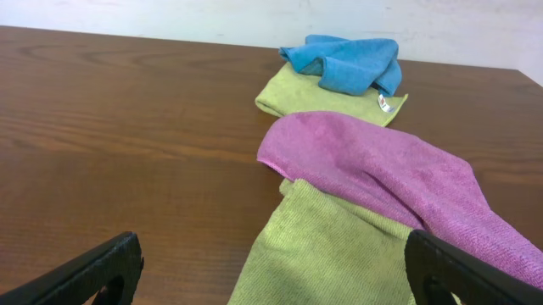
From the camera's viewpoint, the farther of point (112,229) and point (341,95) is point (341,95).
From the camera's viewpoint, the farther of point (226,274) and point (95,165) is point (95,165).
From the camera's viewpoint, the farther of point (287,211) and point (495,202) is point (495,202).
